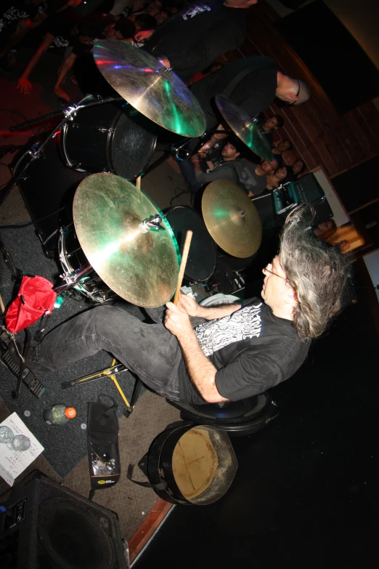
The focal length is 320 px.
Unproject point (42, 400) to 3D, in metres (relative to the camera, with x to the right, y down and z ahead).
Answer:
(-0.95, 0.75, 2.09)

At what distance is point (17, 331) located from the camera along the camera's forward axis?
1687 millimetres

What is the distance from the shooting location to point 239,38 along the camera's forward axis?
2875mm

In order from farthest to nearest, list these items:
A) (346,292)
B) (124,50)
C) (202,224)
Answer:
(202,224) → (346,292) → (124,50)

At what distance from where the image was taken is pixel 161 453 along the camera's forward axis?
2279 millimetres

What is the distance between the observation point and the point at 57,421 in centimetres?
206

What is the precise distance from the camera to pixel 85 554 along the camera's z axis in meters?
1.62

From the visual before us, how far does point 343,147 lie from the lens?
4.66 meters

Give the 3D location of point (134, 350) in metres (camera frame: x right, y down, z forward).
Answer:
(-0.30, 0.37, 1.79)

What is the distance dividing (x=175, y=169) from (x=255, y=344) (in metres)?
3.12

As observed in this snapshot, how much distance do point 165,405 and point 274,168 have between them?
3123mm

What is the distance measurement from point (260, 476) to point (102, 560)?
1.32 m

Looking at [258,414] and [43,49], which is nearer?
[258,414]

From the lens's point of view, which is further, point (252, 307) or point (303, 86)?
point (303, 86)

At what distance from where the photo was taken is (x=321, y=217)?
13.2ft

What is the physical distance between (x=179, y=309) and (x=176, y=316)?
0.04 metres

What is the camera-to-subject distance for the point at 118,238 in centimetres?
139

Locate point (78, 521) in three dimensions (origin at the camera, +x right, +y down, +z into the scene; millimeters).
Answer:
(-575, 1229, 1685)

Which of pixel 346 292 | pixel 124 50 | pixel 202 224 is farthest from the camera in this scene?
pixel 202 224

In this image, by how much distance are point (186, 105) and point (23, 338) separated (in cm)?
174

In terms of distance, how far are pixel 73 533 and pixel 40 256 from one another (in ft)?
5.65

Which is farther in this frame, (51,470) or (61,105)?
(61,105)

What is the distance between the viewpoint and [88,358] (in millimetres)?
2389
